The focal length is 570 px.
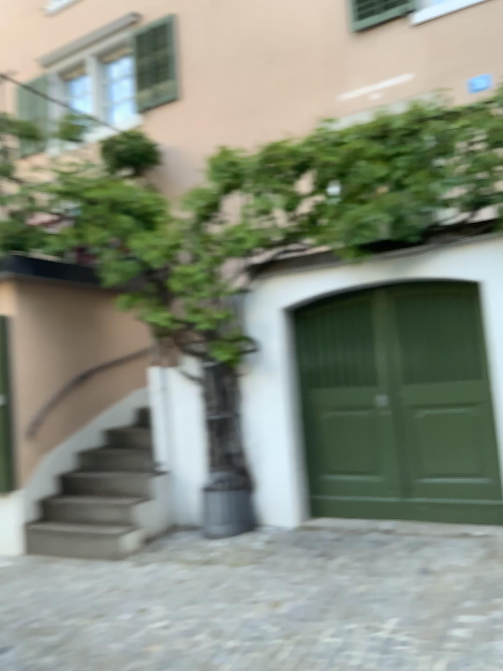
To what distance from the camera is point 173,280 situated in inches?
196

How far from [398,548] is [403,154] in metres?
2.87

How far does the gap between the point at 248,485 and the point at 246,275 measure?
183cm

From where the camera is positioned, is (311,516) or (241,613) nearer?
(241,613)

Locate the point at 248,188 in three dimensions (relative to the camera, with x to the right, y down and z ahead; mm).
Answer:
(-12, -1182, 4805)

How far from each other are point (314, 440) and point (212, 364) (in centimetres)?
110

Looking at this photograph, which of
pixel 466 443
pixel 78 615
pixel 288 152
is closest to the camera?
pixel 78 615

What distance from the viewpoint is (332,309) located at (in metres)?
4.83

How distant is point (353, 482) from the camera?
4.67 meters

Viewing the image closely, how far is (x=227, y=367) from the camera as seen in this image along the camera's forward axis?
16.4 ft

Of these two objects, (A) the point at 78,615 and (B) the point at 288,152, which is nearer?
(A) the point at 78,615

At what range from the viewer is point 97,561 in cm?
462

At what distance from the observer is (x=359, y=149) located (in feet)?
14.7

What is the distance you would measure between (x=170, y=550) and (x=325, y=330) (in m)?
2.20

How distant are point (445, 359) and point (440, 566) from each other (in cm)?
153

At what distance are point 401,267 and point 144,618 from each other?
9.92ft

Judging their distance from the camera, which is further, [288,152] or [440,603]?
[288,152]

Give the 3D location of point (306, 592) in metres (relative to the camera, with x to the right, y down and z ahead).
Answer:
(0.34, 1.60, 3.44)

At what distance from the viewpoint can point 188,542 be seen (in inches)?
184

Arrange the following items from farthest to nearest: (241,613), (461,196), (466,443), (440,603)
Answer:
(466,443)
(461,196)
(241,613)
(440,603)

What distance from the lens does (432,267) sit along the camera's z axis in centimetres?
428

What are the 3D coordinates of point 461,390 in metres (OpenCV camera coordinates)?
(1.60, 0.47, 4.30)

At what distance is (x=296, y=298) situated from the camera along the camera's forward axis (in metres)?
4.79
